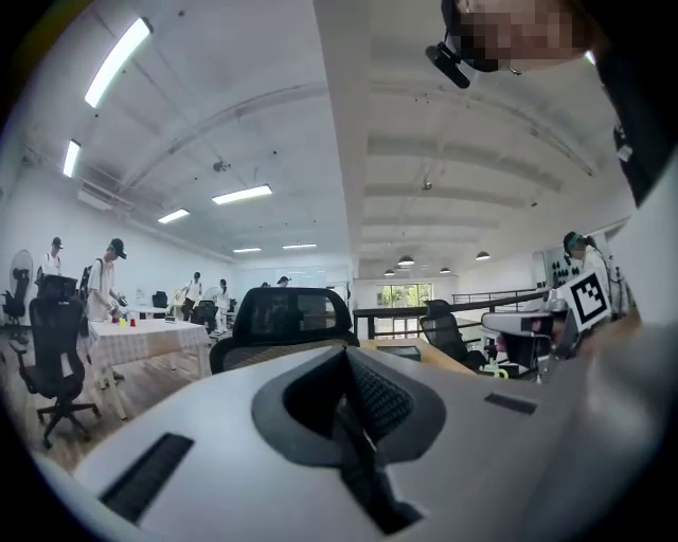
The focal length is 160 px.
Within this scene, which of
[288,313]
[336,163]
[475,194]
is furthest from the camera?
[475,194]

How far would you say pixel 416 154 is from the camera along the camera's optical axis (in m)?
2.309

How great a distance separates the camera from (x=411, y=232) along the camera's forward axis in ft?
18.534

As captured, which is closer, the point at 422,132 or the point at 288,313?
the point at 288,313

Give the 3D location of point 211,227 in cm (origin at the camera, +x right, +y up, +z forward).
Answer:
(-454.0, 150.5, 460.8)

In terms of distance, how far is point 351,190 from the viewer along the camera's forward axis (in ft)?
4.851

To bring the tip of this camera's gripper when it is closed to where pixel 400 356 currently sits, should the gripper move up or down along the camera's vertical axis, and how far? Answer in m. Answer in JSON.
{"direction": "down", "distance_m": 0.407}

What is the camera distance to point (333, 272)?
629.6 centimetres

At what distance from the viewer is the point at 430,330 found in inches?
47.26

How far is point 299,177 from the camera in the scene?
10.408 feet

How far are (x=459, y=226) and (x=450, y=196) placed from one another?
180.1cm

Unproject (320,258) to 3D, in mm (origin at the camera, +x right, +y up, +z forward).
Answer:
(-830, 448, 6386)

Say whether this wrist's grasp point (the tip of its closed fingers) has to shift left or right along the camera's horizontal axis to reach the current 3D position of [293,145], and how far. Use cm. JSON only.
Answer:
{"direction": "left", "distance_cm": 83.0}

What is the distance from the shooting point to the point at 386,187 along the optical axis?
3684 millimetres

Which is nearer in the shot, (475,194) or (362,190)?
(362,190)

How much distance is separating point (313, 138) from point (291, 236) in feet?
14.124

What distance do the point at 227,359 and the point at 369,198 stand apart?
434.8 cm

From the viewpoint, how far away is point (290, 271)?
6142 millimetres

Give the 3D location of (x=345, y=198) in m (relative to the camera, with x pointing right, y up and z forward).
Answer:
(0.051, 0.765, 1.622)

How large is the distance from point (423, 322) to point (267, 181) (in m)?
3.934

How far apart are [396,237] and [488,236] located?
4.096 metres

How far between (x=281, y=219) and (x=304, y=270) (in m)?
2.156

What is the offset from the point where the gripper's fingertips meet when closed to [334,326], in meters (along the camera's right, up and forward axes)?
(-0.031, -0.139, 0.414)

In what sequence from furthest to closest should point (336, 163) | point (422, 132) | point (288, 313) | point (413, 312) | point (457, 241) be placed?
point (457, 241) > point (336, 163) > point (422, 132) > point (413, 312) > point (288, 313)

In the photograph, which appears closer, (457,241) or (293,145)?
(293,145)

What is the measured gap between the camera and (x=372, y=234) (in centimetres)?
584.7

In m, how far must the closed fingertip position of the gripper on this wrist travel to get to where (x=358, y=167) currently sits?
1.406
